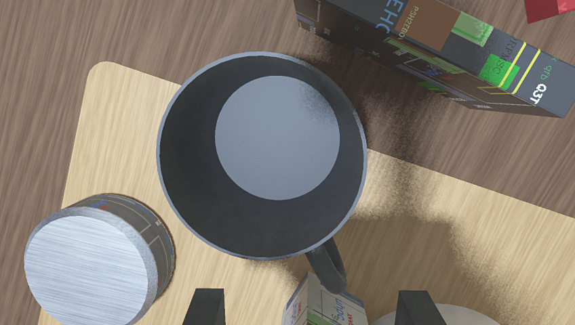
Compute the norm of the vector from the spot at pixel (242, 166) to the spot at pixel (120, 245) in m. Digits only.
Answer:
0.085
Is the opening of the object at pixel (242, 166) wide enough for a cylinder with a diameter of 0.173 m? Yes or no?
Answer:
no
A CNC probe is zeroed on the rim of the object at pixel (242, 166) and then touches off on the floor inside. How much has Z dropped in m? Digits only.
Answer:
0.071
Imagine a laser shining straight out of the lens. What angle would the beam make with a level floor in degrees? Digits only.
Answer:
78
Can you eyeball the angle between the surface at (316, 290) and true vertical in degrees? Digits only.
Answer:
0
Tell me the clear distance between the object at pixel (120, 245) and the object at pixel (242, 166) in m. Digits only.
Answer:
0.053
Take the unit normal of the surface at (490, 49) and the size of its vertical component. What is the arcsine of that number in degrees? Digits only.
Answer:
90
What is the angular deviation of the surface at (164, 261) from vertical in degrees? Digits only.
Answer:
0
